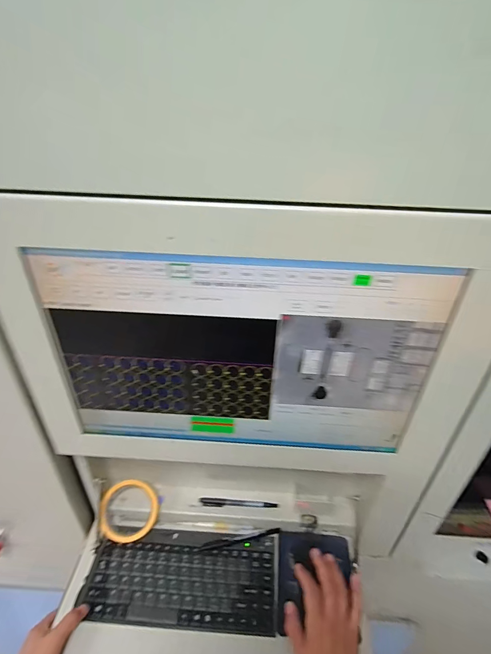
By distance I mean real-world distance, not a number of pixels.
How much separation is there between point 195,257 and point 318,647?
19.71 inches

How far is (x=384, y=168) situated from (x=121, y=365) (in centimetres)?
57.2

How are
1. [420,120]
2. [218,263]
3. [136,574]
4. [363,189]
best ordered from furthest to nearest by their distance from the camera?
[363,189]
[420,120]
[136,574]
[218,263]

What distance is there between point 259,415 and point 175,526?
330mm

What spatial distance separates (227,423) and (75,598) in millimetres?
375

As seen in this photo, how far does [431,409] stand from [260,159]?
520 mm

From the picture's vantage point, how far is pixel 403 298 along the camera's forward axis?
33.3 centimetres

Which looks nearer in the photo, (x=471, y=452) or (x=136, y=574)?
(x=471, y=452)

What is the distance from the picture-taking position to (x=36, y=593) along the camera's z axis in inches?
45.50

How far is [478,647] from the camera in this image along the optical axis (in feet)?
3.752

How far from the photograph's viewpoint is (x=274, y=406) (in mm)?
417

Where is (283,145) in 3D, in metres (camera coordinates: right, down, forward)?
(0.072, -0.335, 0.666)

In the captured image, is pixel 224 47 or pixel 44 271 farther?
pixel 224 47

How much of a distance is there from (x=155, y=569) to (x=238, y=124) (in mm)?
757

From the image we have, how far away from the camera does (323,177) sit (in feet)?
2.252

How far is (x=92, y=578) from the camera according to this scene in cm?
53.1

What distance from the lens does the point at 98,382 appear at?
41.1cm

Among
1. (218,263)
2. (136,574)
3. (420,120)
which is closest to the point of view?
(218,263)

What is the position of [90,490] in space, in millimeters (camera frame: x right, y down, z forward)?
(-251, 268, 560)

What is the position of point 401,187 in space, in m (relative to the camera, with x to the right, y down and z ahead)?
(0.284, -0.251, 0.648)

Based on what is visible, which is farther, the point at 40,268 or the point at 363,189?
the point at 363,189

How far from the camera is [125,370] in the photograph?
15.78 inches

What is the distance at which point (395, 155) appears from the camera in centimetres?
63.2
